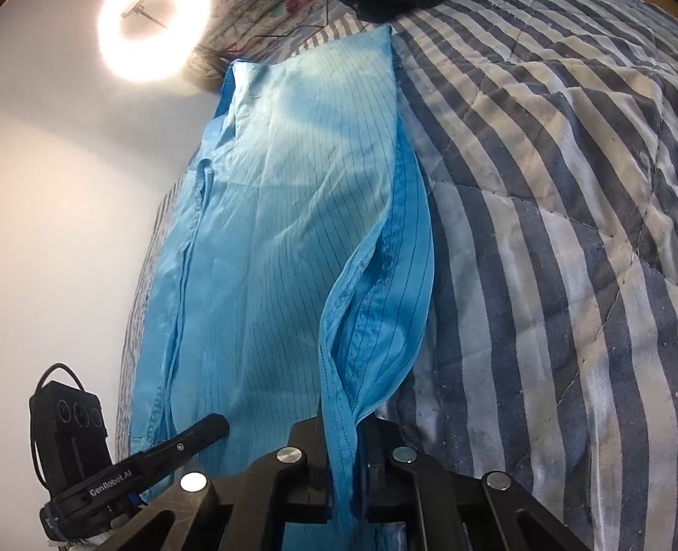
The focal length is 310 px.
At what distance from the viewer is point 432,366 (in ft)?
0.418

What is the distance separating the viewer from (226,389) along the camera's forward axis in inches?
8.48

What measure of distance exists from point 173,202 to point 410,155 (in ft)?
2.185

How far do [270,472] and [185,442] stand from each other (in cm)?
15.3

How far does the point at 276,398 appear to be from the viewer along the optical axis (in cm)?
17.5

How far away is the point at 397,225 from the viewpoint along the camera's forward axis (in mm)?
140

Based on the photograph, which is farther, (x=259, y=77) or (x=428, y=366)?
(x=259, y=77)

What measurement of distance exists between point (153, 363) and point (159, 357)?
0.065ft

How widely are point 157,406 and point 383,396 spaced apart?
0.958 ft

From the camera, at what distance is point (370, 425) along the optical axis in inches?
3.90

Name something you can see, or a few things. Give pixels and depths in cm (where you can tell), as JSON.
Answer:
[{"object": "blue-and-white striped quilt", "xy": [560, 246], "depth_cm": 10.2}, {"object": "ring light", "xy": [154, 22]}]

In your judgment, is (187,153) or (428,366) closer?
(428,366)

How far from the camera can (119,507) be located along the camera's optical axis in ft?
0.366

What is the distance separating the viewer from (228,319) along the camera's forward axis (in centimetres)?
24.4

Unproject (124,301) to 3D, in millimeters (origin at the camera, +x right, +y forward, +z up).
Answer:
(-520, 609, -48)

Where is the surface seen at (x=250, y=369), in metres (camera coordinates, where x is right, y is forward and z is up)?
(-0.061, 0.196, -0.063)

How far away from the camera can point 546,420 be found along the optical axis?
87 mm

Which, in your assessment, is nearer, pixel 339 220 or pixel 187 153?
pixel 339 220
